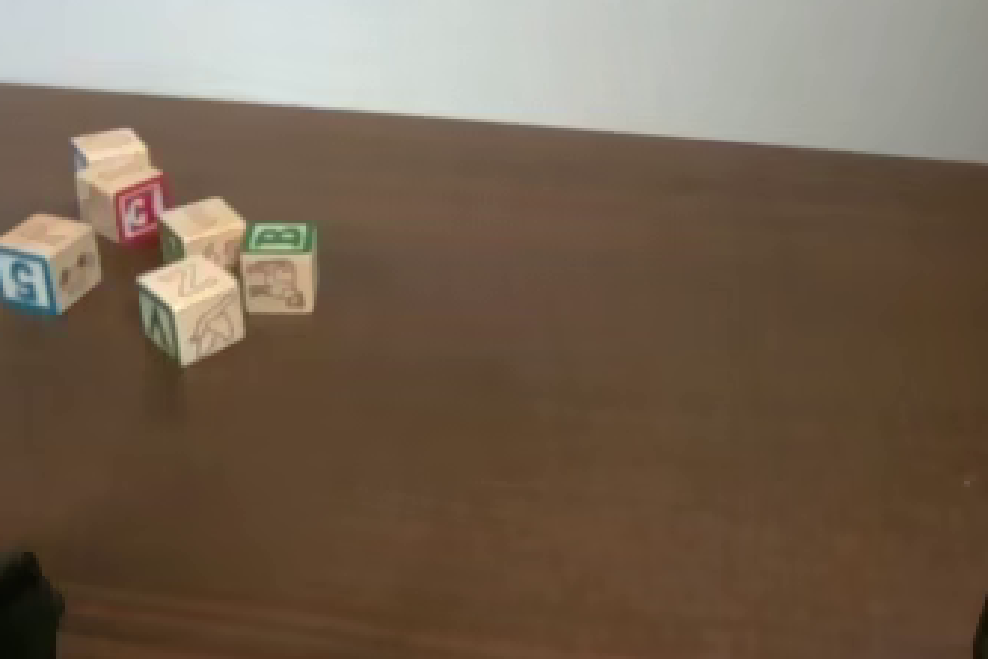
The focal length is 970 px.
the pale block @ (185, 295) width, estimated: 4.2 centimeters
